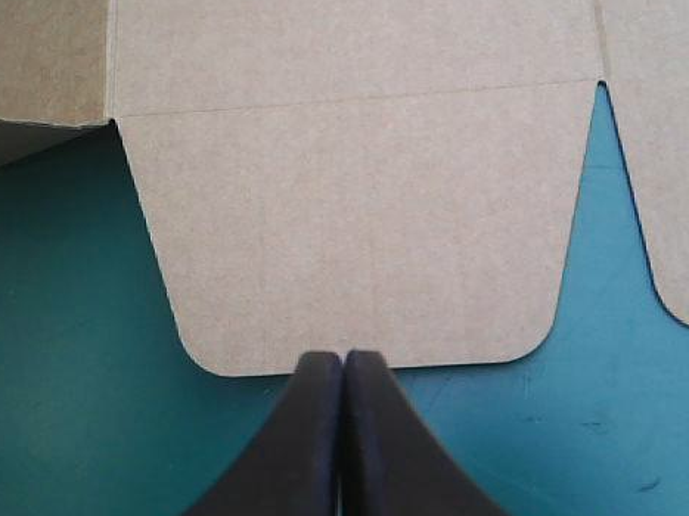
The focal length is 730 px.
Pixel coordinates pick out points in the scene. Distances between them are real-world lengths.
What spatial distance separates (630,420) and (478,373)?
48 mm

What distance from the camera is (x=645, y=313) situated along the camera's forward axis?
0.240 metres

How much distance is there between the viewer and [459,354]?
0.246m

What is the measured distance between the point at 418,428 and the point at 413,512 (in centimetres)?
1.9

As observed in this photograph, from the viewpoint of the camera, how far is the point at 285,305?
254 mm

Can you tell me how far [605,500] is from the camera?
232 millimetres

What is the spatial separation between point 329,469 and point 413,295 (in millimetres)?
165

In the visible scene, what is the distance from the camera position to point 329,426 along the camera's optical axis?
3.73 inches

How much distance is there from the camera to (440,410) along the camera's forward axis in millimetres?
251

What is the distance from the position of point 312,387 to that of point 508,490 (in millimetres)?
157

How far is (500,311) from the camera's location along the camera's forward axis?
0.245m

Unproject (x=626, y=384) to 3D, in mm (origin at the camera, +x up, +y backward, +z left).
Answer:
(-40, -237, -89)

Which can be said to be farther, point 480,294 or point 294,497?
point 480,294

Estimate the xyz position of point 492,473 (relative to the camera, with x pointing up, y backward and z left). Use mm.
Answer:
(-69, -242, -47)

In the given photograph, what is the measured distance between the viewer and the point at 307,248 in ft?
0.841

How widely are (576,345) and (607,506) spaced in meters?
0.049

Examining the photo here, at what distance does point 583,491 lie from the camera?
23.4 centimetres

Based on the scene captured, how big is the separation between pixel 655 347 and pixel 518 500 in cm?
6.5

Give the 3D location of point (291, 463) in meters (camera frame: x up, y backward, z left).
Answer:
(-0.023, -0.085, 0.006)

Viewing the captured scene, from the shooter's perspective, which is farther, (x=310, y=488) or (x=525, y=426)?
(x=525, y=426)

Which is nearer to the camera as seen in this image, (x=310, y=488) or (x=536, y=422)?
(x=310, y=488)
